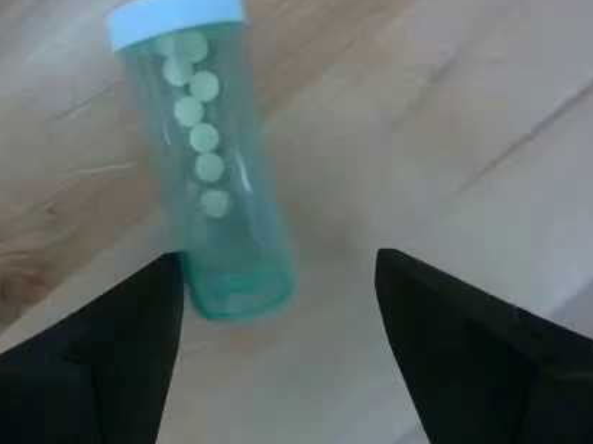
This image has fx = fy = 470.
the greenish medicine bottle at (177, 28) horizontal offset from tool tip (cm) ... left by 2.2
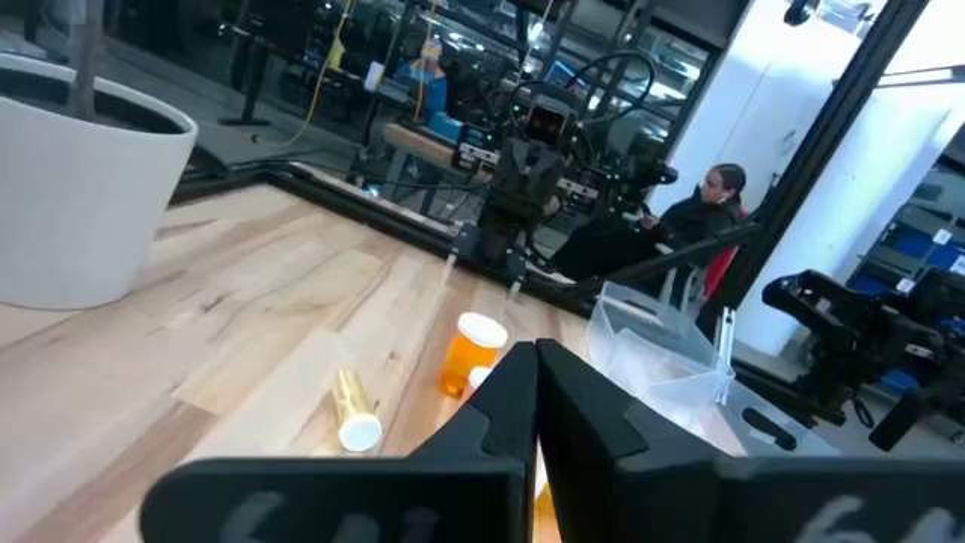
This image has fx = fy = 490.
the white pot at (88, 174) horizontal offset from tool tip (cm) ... left by 25.3
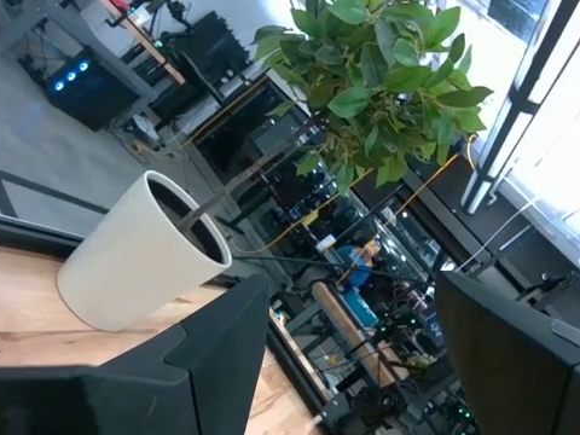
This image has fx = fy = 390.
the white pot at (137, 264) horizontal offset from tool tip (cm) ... left by 18.2
